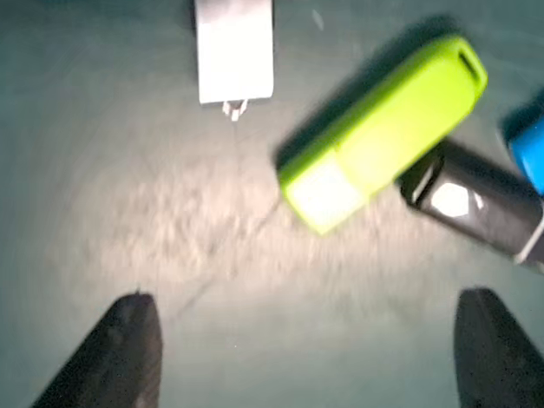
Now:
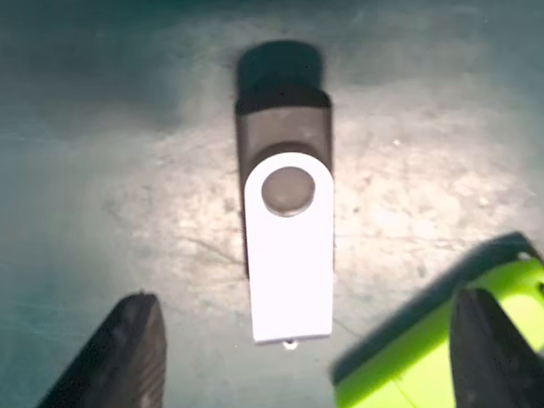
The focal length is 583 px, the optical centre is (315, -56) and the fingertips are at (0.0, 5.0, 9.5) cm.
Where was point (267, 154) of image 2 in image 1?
out of view
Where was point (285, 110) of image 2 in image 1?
out of view
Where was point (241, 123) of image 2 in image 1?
out of view
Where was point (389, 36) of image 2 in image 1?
out of view
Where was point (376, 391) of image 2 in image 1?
[316, 164]
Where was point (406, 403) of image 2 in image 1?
[342, 174]
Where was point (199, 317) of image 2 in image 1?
[150, 86]
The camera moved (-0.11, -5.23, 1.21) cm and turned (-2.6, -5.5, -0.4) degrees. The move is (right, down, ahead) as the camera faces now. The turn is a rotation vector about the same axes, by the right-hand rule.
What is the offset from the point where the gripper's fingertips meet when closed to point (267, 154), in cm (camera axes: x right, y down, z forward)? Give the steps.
Same point in image 1: out of view, so can't triangulate
Depth by eye ≈ 11.2 cm
Right of the camera ≈ -0.9 cm
Down from the camera ≈ 3.8 cm
Offset = (right, down, depth) - fingertips = (-0.9, 3.8, 11.2) - (0.0, 5.0, 9.5) = (-0.9, -1.2, 1.7) cm
Would the fingertips close on that exact spot? no
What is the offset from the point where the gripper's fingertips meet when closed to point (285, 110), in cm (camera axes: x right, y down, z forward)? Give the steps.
Same point in image 1: out of view, so can't triangulate
Depth by eye ≈ 11.2 cm
Right of the camera ≈ -0.6 cm
Down from the camera ≈ 3.0 cm
Offset = (right, down, depth) - fingertips = (-0.6, 3.0, 11.2) - (0.0, 5.0, 9.5) = (-0.6, -2.0, 1.7) cm
Would the fingertips close on that exact spot? no
